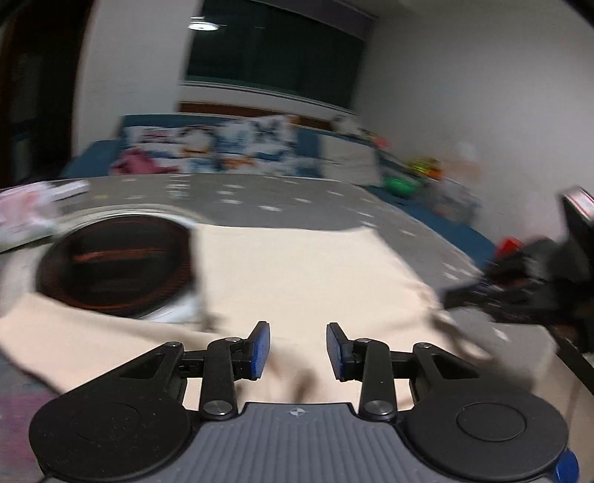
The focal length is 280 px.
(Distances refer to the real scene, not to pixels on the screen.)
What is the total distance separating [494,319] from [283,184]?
1.765 feet

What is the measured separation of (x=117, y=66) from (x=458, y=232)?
8.500 feet

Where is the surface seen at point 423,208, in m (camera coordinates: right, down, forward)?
(0.949, -0.398, 1.929)

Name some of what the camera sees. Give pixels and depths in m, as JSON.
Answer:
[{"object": "shirt", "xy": [297, 275], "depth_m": 0.309}]

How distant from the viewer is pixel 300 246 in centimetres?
36.7

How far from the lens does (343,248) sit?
0.39 m

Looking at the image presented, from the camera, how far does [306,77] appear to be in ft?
8.09

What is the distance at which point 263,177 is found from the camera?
25.34 inches

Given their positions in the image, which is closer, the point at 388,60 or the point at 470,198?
the point at 470,198

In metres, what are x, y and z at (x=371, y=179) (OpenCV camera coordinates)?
(0.608, -0.684, 2.191)

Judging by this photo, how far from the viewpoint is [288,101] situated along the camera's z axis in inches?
92.34

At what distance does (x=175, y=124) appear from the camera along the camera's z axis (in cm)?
150.4

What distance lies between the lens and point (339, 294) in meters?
0.29

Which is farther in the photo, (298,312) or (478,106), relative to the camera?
(478,106)

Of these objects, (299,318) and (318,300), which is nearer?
(299,318)

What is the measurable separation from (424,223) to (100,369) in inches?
70.13

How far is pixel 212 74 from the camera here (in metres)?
2.05

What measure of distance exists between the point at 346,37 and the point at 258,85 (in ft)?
3.99
